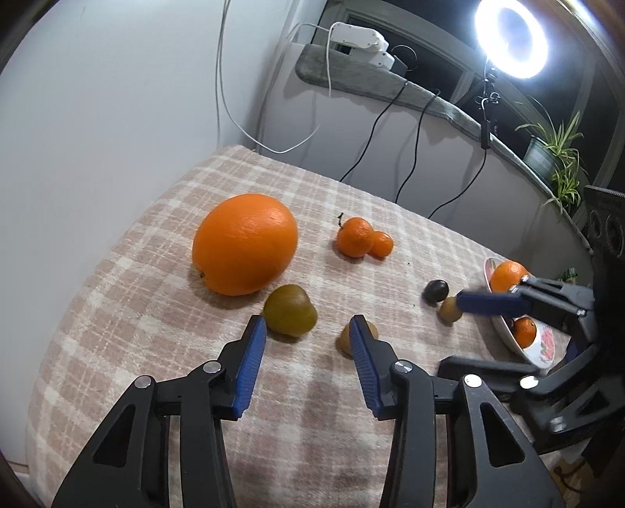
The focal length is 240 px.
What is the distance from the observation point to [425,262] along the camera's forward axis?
25.7 centimetres

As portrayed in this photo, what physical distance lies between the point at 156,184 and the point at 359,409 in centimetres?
25.0

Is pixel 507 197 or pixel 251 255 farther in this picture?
pixel 507 197

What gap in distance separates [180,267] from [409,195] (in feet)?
1.66

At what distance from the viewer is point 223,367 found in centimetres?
7.7

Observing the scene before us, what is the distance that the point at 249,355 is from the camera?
88 millimetres

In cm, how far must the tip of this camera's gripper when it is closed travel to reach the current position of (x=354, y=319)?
2.8

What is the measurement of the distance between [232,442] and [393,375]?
90 mm

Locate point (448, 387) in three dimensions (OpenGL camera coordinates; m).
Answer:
(0.051, -0.046, -0.067)

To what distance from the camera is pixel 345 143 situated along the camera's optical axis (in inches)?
17.88

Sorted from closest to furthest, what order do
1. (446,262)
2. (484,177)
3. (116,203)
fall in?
(116,203) → (446,262) → (484,177)

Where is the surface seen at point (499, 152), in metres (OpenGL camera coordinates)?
(0.439, 0.245, -0.373)

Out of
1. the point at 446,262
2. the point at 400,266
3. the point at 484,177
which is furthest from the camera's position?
the point at 484,177

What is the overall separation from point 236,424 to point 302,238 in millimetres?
165

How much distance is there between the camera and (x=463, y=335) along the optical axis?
196mm

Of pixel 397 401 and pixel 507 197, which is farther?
pixel 507 197

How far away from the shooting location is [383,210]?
30.3cm

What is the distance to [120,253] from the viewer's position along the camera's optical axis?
147 millimetres

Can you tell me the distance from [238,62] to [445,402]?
14.96 inches

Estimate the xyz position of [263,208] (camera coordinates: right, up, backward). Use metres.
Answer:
(-0.027, 0.032, -0.143)

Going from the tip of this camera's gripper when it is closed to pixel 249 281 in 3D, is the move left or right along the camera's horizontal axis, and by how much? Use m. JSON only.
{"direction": "left", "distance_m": 0.035}

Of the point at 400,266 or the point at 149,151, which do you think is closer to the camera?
the point at 149,151

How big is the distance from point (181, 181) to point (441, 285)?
0.29 metres

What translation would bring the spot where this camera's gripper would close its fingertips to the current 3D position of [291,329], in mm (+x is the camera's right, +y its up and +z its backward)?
(-9, -7, -10)

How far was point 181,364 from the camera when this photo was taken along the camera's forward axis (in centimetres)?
11.4

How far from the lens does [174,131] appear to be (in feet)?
0.60

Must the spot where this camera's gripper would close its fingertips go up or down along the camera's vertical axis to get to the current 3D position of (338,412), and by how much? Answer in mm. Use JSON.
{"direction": "down", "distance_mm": 56}
